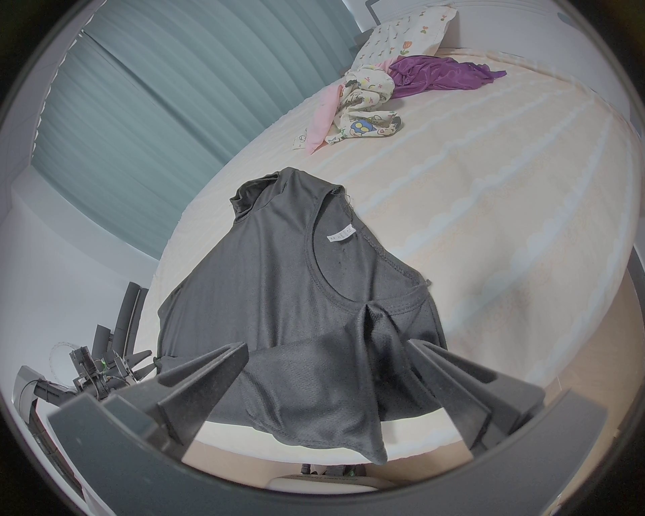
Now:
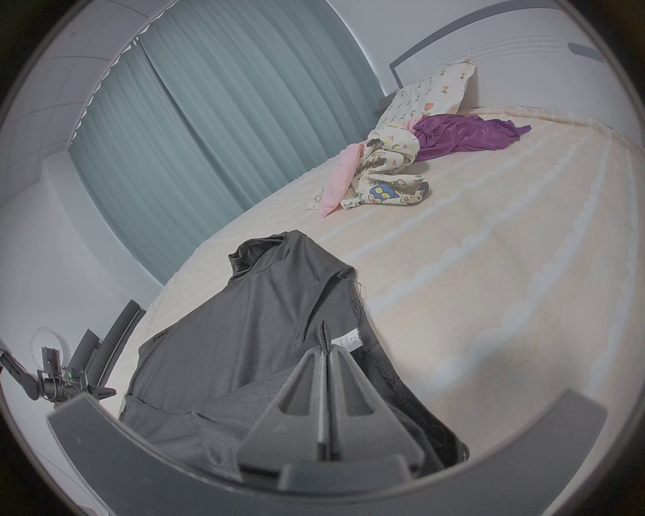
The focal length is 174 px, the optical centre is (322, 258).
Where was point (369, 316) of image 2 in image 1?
[358, 215]
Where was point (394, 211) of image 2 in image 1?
[372, 142]
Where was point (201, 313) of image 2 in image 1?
[213, 256]
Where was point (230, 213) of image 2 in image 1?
[209, 169]
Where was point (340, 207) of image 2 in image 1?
[325, 143]
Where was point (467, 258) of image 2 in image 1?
[428, 172]
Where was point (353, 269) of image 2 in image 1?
[342, 187]
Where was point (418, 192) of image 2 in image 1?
[392, 125]
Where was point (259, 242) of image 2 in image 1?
[256, 183]
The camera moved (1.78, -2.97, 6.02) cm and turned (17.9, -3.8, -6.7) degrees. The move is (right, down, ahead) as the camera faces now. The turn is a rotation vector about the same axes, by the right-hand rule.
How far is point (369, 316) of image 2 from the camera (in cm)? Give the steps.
Match in image 1: (358, 215)
Lens distortion: small
Without the rotation = (358, 215) rotated by (-17.9, 3.8, 6.7) degrees = (371, 275)
Shift in y = 275 - 316 = -41 px
Pixels from centre = 275 - 258 = 17 px
Depth = (focal length * move down - pixels from centre * move ahead) / shift = (174 * (-2.97) - 17 * 6.02) / (-41) = (-516.78 - 102.34) / (-41) = -619.12 / (-41) = 15.1 cm
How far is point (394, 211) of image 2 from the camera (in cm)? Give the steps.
Match in image 1: (372, 142)
Lens distortion: too large to triangulate
Estimated depth ~ 23.6 cm
